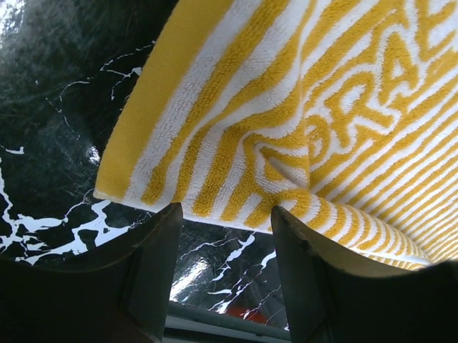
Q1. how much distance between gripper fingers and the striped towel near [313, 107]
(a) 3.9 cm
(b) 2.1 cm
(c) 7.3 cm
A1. (c) 7.3 cm

